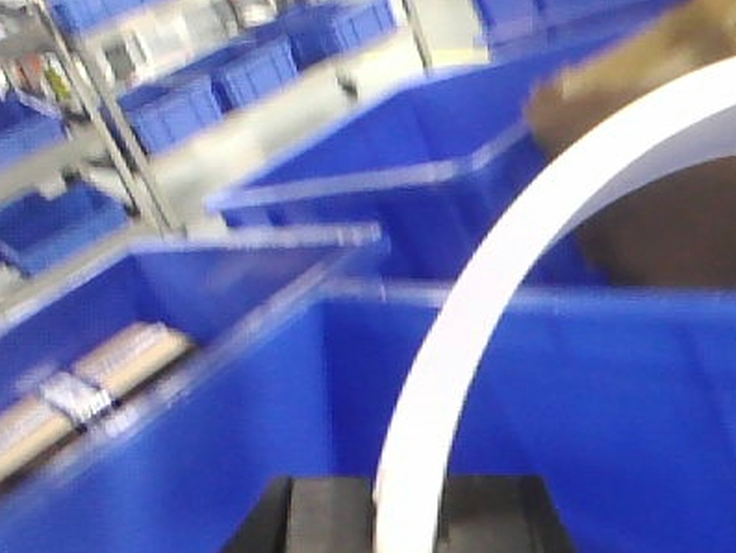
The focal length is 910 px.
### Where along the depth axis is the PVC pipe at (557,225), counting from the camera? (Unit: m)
approximately 0.126 metres

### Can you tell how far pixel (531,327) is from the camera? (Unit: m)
approximately 0.424 metres

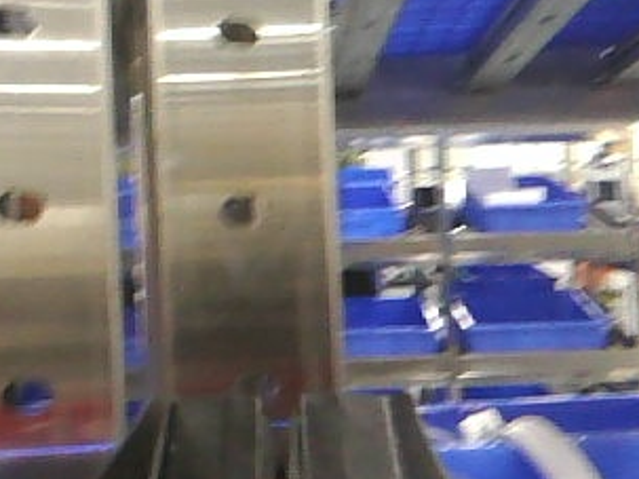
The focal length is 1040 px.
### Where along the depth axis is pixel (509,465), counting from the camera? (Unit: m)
approximately 0.665 metres

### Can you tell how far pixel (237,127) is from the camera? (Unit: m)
approximately 0.270 metres

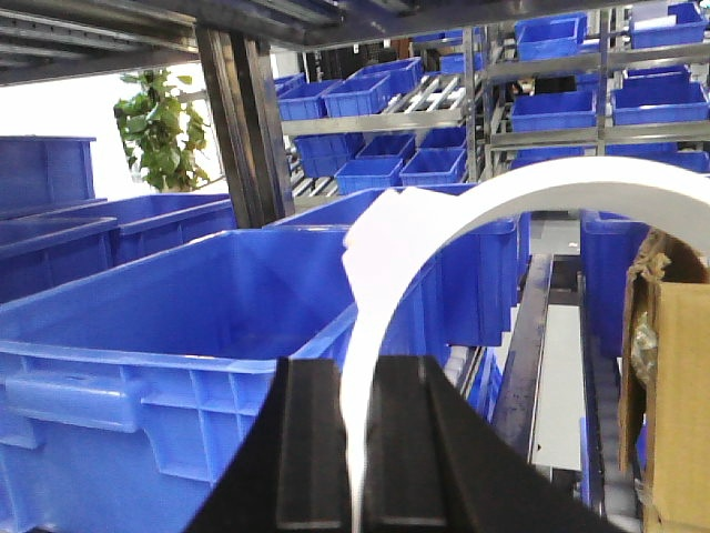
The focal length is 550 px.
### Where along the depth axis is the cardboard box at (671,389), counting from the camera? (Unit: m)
approximately 0.336 metres

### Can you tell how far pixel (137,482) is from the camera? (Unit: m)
approximately 0.369 metres

